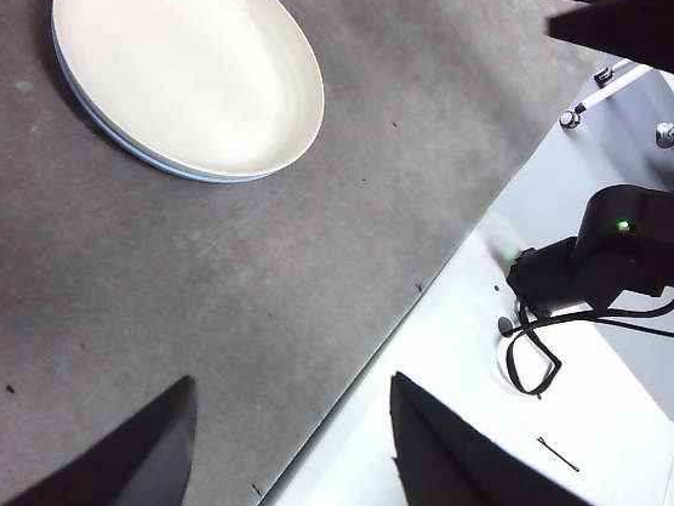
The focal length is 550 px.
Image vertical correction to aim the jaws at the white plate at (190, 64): Up
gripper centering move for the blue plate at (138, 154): 105 mm left, then 7 mm up
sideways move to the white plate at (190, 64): 81 mm left
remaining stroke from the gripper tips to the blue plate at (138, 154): 264 mm
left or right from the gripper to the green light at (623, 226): Right
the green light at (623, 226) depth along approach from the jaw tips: 324 mm
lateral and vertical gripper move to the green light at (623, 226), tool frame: 265 mm right, then 62 mm down
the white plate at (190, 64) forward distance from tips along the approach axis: 344 mm
